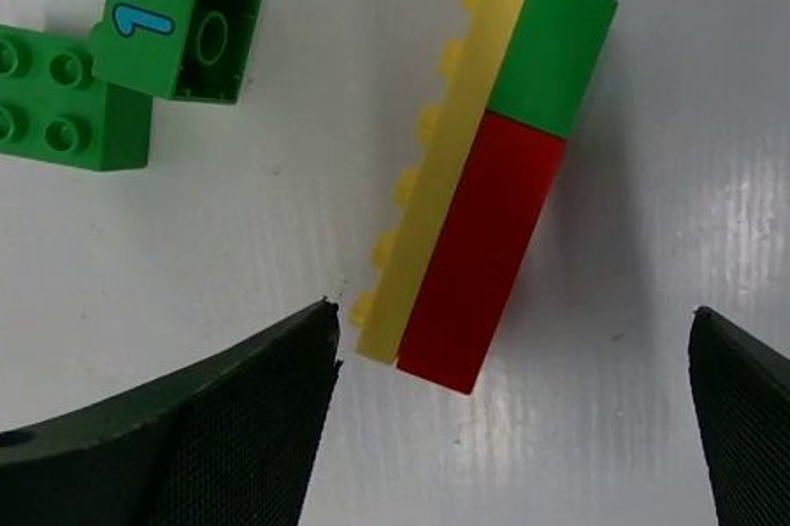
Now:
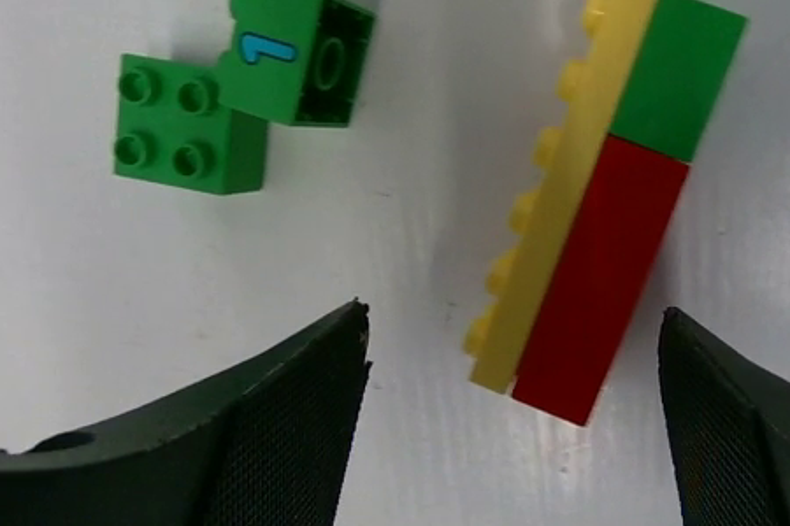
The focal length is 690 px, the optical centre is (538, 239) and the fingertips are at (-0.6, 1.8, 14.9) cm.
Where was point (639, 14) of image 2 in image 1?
out of view
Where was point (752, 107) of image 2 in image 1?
[631, 89]
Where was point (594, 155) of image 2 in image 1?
[473, 131]
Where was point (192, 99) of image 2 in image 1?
[65, 71]
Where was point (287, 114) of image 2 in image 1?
[165, 88]
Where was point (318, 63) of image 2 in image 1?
[199, 37]
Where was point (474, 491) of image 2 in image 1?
[369, 465]
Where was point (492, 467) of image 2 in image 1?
[386, 440]
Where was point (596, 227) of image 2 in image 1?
[475, 201]
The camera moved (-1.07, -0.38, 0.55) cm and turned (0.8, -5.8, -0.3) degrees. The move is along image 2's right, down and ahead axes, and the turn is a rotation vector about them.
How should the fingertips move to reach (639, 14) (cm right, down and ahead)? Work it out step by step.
In image 1: out of view, so can't triangulate
Depth ≈ 14.1 cm
Right of the camera = (x - centre x) · depth / focal length = (639 - 538) · 14.1 / 690 = 2.1 cm
Down from the camera = (y - centre y) · depth / focal length = (14 - 239) · 14.1 / 690 = -4.6 cm
From the fingertips = (right, down, depth) - fingertips = (2.1, -4.6, 14.1) - (-0.6, 1.8, 14.9) = (2.7, -6.4, -0.8) cm
Between the fingers? no
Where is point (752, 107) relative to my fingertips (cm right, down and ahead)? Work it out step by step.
In image 1: (631, 89)
Lens distortion: small
Corrected for the turn = (631, 89) rotated by (-0.8, 5.8, 0.3) degrees = (704, 97)
Disparity in x = 704 - 752 = -48 px
Pixels from centre = 704 - 538 = 166 px
Depth = (focal length · move right - pixels from centre · move ahead) / disparity = (690 · (-1.07) - 166 · 0.55) / (-48) = (-738.3 - 91.3) / (-48) = -829.6 / (-48) = 17.3 cm
Right of the camera = (x - centre x) · depth / focal length = (752 - 538) · 17.3 / 690 = 5.4 cm
Down from the camera = (y - centre y) · depth / focal length = (107 - 239) · 17.3 / 690 = -3.3 cm
From the fingertips = (right, down, depth) - fingertips = (5.4, -3.3, 17.3) - (-0.6, 1.8, 14.9) = (6.0, -5.1, 2.4) cm
Between the fingers? no
